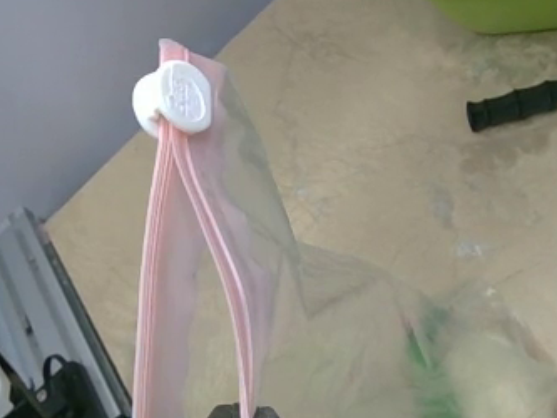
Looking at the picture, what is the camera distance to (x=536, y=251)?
0.443 metres

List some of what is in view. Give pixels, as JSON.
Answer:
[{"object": "green-white vegetable", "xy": [489, 402]}, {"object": "zip-top bag", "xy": [320, 326]}]

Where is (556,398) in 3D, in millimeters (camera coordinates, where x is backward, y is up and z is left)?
(-395, -103, -151)

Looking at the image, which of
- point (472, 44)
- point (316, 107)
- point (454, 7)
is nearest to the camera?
point (454, 7)

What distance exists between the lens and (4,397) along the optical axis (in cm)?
38.5

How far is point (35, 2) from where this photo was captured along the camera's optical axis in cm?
60.0

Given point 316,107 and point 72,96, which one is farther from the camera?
point 72,96

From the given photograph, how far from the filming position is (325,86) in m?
0.591

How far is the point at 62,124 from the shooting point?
67.3cm

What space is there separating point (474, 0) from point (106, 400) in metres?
0.387

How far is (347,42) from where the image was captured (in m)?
0.603

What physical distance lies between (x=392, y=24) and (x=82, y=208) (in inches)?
12.63

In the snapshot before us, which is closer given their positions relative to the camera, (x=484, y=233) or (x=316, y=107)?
(x=484, y=233)

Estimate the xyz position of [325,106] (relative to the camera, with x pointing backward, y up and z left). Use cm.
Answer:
(-58.2, 8.1, -3.7)

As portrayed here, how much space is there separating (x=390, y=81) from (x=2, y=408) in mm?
358

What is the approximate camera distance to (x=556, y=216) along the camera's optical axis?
446mm

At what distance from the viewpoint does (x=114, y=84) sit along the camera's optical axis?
67.7cm

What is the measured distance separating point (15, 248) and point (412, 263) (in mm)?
394
